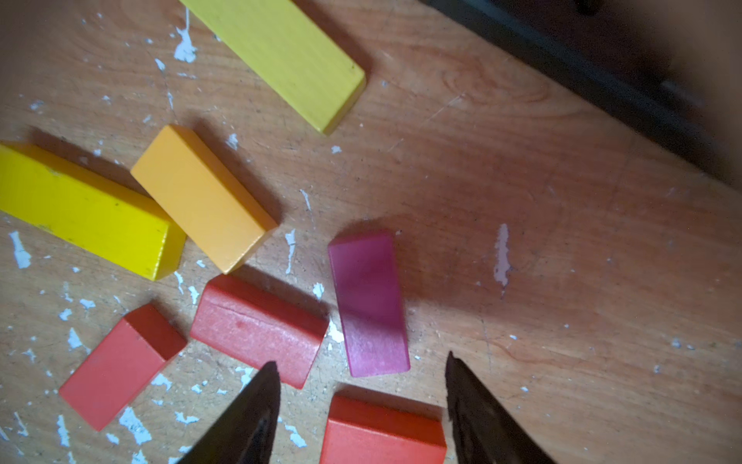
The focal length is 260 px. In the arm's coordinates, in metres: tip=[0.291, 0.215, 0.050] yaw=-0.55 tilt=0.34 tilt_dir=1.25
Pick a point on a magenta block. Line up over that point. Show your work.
Magenta block: pixel (367, 301)
Where the gripper would land: (369, 339)
Offset right in the picture: about -0.002 m
Offset up in the picture: about 0.018 m
Picture right, in the arm's axes = (cos(yaw), sin(yaw)) = (cos(-0.55), sin(-0.55)) = (0.853, -0.523)
Picture up, in the arm's axes = (-sin(yaw), cos(yaw)) = (0.523, 0.853)
Move = offset right * picture right + offset up * picture up = -0.002 * (0.853, -0.523) + 0.018 * (0.523, 0.853) = (0.008, 0.016) m
Target = tip + move = (0.291, 0.215) + (0.008, 0.016) = (0.299, 0.231) m
Length of the move = sqrt(0.008^2 + 0.016^2) = 0.018 m
Lined up before moving (within 0.02 m)? 0.018 < 0.02, so yes
